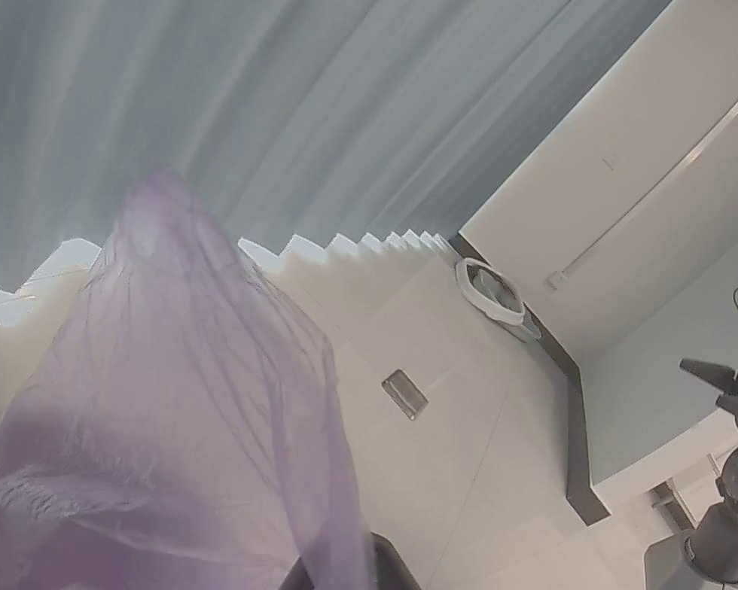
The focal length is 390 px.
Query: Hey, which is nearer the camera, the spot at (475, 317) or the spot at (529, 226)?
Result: The spot at (475, 317).
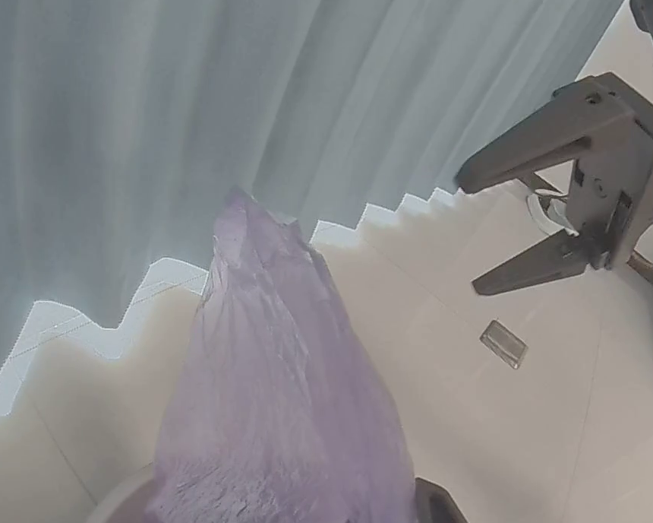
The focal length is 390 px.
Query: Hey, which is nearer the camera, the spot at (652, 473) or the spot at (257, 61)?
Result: The spot at (257, 61).
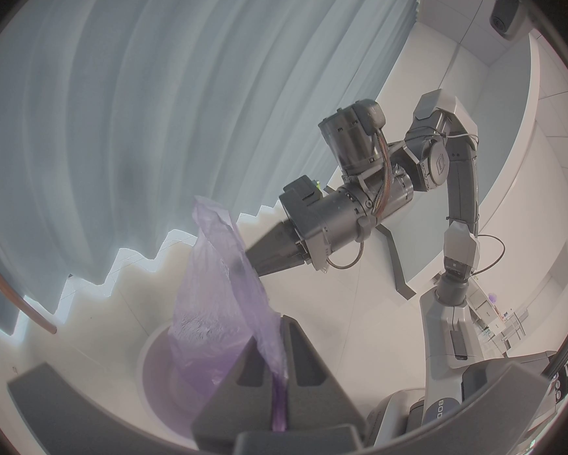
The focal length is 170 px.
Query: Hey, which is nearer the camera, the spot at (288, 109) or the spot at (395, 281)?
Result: The spot at (288, 109).
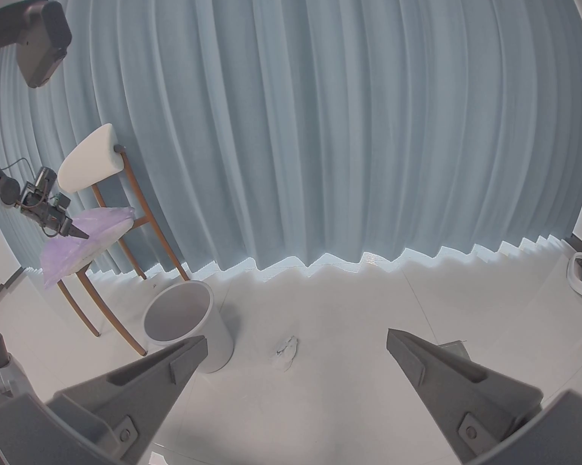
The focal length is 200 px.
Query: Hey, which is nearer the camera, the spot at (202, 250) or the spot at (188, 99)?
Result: The spot at (188, 99).
